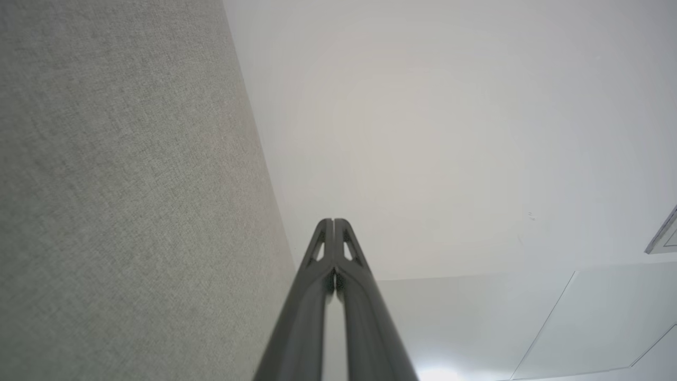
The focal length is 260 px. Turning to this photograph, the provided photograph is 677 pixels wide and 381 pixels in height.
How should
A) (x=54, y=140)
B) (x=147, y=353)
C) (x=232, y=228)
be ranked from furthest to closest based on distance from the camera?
(x=232, y=228)
(x=147, y=353)
(x=54, y=140)

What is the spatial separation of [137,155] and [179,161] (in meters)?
0.038

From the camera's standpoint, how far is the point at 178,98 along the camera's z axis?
0.699ft

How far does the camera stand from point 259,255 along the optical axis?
1.123 feet

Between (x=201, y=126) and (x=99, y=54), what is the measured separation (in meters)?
0.100

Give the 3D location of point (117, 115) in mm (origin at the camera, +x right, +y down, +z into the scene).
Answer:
(-137, -41, 154)

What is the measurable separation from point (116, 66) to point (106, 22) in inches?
1.04

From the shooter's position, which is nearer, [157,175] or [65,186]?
[65,186]

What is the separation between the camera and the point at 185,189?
21.0cm

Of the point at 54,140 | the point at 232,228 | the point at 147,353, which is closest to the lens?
the point at 54,140

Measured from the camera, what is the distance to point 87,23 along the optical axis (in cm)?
13.8

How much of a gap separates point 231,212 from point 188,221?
7.2 cm

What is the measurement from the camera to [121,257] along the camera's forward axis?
0.150 metres

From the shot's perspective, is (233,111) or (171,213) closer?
(171,213)

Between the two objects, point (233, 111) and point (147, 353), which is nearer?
point (147, 353)

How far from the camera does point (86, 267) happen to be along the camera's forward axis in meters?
0.130

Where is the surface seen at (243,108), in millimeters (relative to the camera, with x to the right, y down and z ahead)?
(-132, -102, 358)

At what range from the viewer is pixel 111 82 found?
0.499ft

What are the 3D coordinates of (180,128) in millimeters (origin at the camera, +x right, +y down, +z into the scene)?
(-131, -44, 211)

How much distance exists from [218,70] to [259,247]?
0.733 feet

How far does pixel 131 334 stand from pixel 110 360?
0.016 m

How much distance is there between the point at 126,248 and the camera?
15.4 cm

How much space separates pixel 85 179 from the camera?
133 mm
